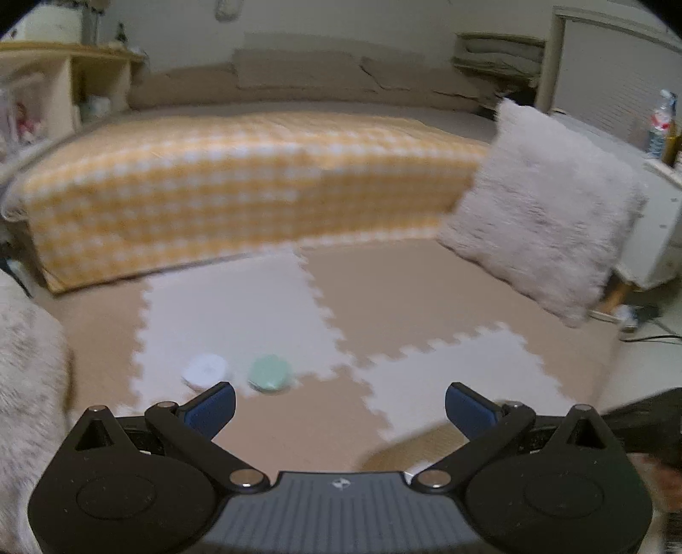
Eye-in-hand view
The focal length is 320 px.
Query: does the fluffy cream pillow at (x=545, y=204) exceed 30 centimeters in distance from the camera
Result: Yes
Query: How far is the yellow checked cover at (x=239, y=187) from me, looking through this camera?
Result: Its depth is about 46.4 centimeters.
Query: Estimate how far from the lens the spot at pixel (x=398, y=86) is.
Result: It's about 140.9 centimeters away.
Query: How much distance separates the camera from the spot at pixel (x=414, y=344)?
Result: Looks like 44.3 centimeters.
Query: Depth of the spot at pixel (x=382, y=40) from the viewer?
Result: Its depth is about 145.4 centimeters.
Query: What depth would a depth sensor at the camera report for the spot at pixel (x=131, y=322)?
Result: Looks like 42.3 centimeters.
